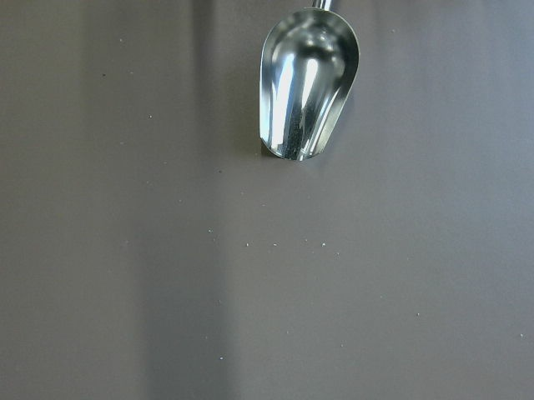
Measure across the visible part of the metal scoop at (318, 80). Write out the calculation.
Physical size ≈ 9.2 cm
Edges: (260, 73), (351, 85)
Size in pixels = √((351 − 260)² + (85 − 73)²) = 92 px
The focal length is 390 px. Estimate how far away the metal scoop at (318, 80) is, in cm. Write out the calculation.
Depth = focal length × physical size / size in pixels = 390 × 9.2 / 92 = 39.0 cm
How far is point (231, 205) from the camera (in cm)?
41.0
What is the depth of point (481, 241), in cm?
40.3
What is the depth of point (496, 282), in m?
0.399
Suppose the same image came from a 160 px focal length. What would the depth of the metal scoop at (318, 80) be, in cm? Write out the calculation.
Depth = focal length × physical size / size in pixels = 160 × 9.2 / 92 = 16.0 cm
